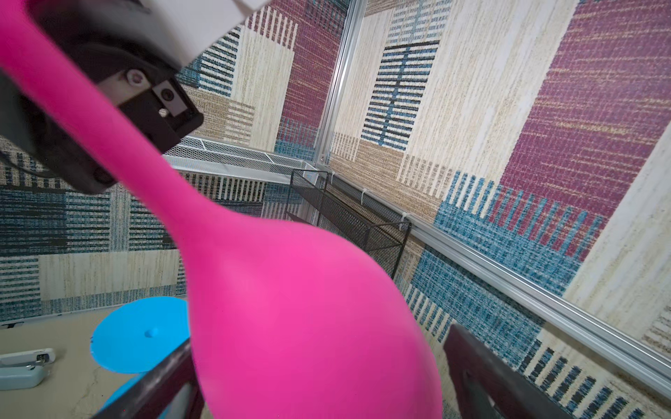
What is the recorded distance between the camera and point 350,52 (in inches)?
27.35

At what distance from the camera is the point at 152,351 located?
18.8 cm

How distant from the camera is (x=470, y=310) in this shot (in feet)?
1.434

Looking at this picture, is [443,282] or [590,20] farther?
[443,282]

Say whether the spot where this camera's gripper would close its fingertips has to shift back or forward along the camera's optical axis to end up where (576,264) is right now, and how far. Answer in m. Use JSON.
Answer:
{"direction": "forward", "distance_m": 0.233}

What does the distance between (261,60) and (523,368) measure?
0.793 metres

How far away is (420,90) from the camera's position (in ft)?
1.690

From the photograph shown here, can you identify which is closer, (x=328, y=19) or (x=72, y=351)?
(x=72, y=351)

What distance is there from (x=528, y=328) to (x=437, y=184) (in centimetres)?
26.6

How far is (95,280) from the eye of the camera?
22.52 inches

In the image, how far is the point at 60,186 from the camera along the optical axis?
1.577 ft

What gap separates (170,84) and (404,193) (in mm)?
490

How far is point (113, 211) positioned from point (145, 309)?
471mm

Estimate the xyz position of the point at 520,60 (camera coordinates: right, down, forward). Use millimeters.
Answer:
(298, -217, 372)

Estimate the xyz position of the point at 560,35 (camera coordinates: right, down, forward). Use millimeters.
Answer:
(326, -229, 336)

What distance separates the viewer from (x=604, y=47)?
0.995 ft

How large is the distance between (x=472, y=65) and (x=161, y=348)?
58.0 cm

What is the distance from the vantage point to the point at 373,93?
0.625m

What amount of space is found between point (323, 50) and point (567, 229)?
670 millimetres

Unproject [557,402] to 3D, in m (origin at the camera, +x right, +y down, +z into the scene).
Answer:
(0.328, 0.266, 0.342)

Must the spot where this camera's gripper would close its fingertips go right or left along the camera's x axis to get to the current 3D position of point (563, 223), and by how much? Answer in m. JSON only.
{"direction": "right", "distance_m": 0.331}

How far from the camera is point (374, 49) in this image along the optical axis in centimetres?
62.6

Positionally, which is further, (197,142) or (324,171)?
(324,171)

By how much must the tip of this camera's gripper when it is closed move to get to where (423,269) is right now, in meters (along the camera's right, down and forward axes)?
(0.199, 0.077, 0.418)

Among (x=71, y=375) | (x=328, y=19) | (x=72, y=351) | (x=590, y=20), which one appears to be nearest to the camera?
(x=590, y=20)

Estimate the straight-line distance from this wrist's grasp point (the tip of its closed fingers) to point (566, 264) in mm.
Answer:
413

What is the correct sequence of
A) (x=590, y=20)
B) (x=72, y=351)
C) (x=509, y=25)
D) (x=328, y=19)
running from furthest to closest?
(x=328, y=19) > (x=72, y=351) > (x=509, y=25) > (x=590, y=20)
